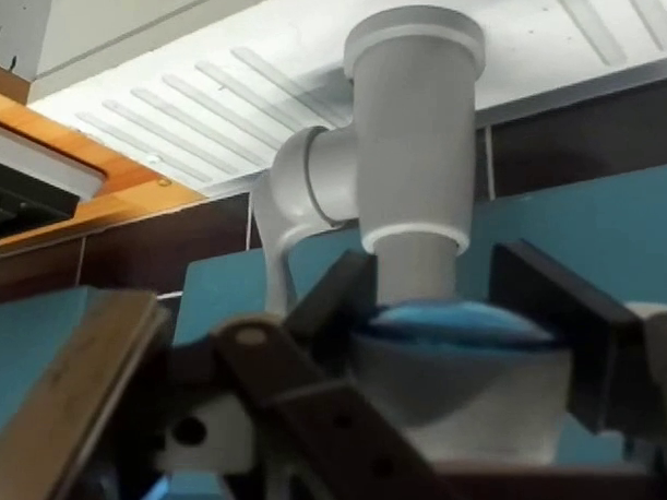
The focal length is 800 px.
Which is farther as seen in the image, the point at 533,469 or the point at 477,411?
the point at 477,411

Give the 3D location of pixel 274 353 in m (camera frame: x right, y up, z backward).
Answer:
(-0.009, -0.015, -0.119)

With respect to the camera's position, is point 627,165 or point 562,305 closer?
point 562,305

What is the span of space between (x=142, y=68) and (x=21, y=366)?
0.204 m

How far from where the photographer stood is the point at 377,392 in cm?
10.2

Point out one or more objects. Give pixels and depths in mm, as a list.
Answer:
- stem (416, 107): 257 mm

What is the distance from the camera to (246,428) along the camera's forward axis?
0.116 m

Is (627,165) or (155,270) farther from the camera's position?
(155,270)

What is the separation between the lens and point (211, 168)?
0.386 metres

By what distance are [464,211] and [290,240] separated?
6.4 centimetres

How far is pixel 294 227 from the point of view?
0.919 ft

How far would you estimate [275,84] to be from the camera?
1.025 feet

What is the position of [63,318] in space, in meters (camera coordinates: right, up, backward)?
(-0.143, -0.036, -0.421)

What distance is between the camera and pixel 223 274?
352 mm

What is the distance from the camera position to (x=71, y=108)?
0.335 m

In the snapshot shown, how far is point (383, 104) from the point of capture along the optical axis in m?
0.261

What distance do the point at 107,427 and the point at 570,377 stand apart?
6.7 cm

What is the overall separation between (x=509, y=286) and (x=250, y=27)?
159 millimetres
